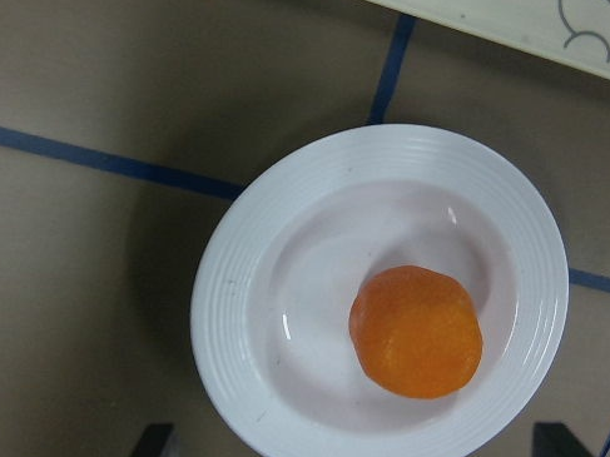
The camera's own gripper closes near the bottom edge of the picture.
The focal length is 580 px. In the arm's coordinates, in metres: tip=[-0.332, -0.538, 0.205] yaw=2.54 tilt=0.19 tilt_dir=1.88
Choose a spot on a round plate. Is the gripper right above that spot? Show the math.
Round plate: at (371, 199)
Spot straight below the gripper: (281, 264)
Error right in the image ~ 0.052 m
Error up in the image ~ 0.034 m
Image right, in the arm's axes = (cos(yaw), sin(yaw)) = (cos(2.54), sin(2.54)) = (-0.824, 0.566)
Image up, in the arm's axes = (-sin(yaw), cos(yaw)) = (-0.566, -0.824)
Move = error right * image right + error up * image up = 0.052 * (-0.824, 0.566) + 0.034 * (-0.566, -0.824) = (-0.062, 0.001) m
Target = tip + move = (-0.332, -0.538) + (-0.062, 0.001) = (-0.394, -0.537) m
Length of the move = sqrt((-0.062)**2 + 0.001**2) = 0.062 m
Lined up (within 0.02 m)? 0.062 >= 0.02, so no
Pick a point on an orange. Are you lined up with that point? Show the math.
Orange: at (413, 322)
Spot straight below the gripper: (281, 264)
Error right in the image ~ 0.063 m
Error up in the image ~ -0.023 m
Image right, in the arm's axes = (cos(yaw), sin(yaw)) = (cos(2.54), sin(2.54)) = (-0.824, 0.566)
Image up, in the arm's axes = (-sin(yaw), cos(yaw)) = (-0.566, -0.824)
Move = error right * image right + error up * image up = 0.063 * (-0.824, 0.566) + (-0.023) * (-0.566, -0.824) = (-0.039, 0.055) m
Target = tip + move = (-0.332, -0.538) + (-0.039, 0.055) = (-0.371, -0.483) m
Length of the move = sqrt((-0.039)**2 + 0.055**2) = 0.067 m
Lined up (within 0.02 m)? 0.067 >= 0.02, so no
